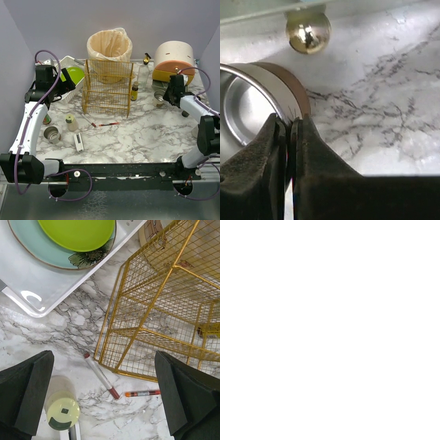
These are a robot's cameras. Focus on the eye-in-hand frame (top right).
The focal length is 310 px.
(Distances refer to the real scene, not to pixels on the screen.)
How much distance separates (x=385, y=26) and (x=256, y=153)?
5.71 inches

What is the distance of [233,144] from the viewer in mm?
200

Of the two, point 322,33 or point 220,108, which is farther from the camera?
point 220,108

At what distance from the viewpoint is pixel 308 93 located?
0.220m

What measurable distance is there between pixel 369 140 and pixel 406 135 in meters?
0.025

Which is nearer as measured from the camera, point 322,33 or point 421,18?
point 322,33

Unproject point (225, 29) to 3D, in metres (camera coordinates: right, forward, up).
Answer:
(-0.049, 0.141, 0.038)

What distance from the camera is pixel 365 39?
210 millimetres

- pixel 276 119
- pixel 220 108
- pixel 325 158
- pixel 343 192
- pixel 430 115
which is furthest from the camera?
pixel 430 115

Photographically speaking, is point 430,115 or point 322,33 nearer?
point 322,33

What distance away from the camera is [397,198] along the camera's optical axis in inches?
1.33

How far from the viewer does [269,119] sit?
134 millimetres

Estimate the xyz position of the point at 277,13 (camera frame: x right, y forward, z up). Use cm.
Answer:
(-2.1, 12.3, 3.9)

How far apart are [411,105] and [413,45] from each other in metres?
0.041

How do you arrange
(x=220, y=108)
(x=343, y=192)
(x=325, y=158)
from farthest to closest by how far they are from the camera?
1. (x=220, y=108)
2. (x=325, y=158)
3. (x=343, y=192)

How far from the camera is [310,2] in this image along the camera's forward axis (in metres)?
0.115

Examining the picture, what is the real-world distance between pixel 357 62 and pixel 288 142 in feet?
0.326

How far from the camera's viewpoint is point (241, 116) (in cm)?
20.6

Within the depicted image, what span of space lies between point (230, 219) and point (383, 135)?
0.591 feet

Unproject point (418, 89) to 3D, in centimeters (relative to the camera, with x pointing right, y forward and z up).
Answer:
(6.0, 21.3, 1.4)

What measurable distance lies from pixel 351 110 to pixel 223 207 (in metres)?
0.179

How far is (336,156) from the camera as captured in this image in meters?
0.095

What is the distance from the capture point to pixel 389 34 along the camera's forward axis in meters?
0.208
